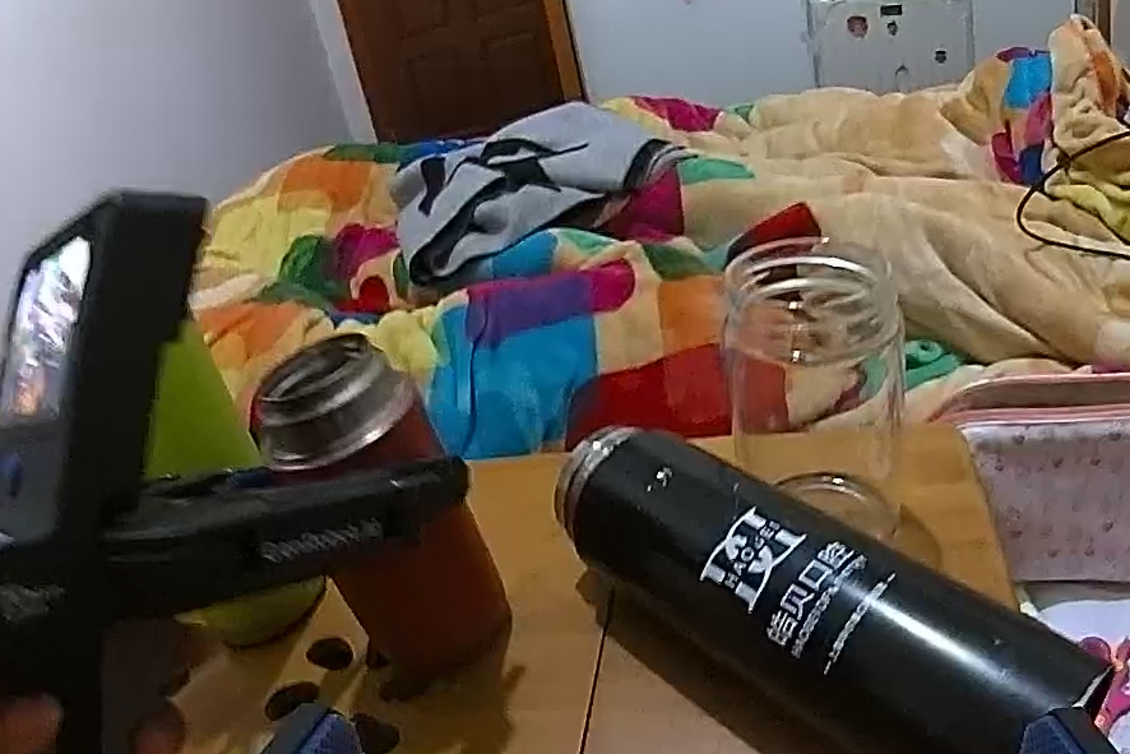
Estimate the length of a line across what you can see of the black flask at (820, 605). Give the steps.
Physical span ~ 5.9 cm
Edges: (766, 696), (865, 532)
Span in pixels = sqrt((865 - 766)**2 + (696 - 532)**2) = 192 px
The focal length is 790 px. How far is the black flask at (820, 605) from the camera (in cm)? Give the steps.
Depth = focal length * physical span / span in pixels = 790 * 5.9 / 192 = 24.3 cm
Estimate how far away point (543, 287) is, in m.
0.631
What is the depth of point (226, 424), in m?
0.291
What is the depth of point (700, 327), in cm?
59.7
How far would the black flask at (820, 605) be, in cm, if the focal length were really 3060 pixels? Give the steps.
Depth = focal length * physical span / span in pixels = 3060 * 5.9 / 192 = 94.0 cm
